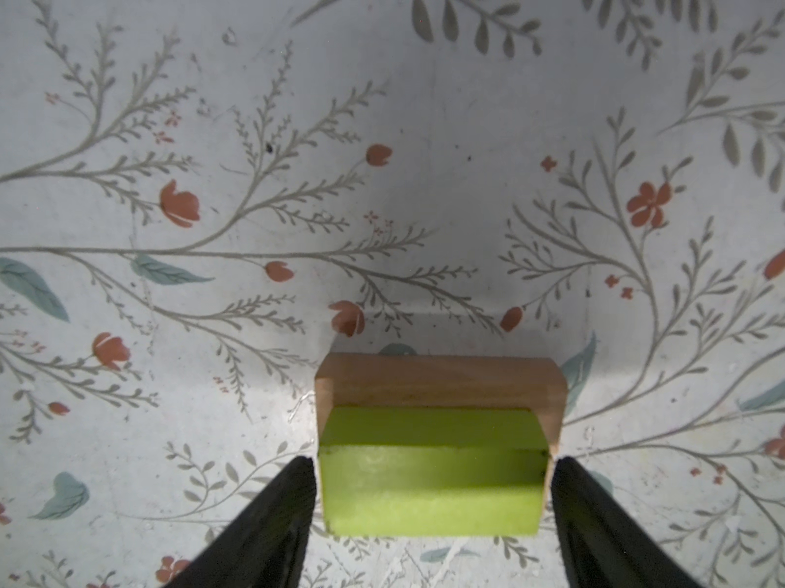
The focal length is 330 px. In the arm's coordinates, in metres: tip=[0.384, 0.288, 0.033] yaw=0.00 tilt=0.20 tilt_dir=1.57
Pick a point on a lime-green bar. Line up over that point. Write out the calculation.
Lime-green bar: at (432, 489)
Where the gripper would land: (431, 475)
Offset right in the picture ≈ 0.001 m
Offset up in the picture ≈ 0.003 m
Picture right, in the arm's axes = (cos(yaw), sin(yaw)) = (cos(0.00), sin(0.00)) = (1.000, 0.000)
Picture up, in the arm's axes = (-sin(yaw), cos(yaw)) = (0.000, 1.000)
Move = offset right · picture right + offset up · picture up = 0.001 · (1.000, 0.000) + 0.003 · (0.000, 1.000) = (0.001, 0.003) m
New position = tip + move = (0.384, 0.288) + (0.001, 0.003) = (0.385, 0.291) m
Length of the move = √(0.001² + 0.003²) = 0.003 m
Already lined up (within 0.02 m)? 0.003 < 0.02, so yes
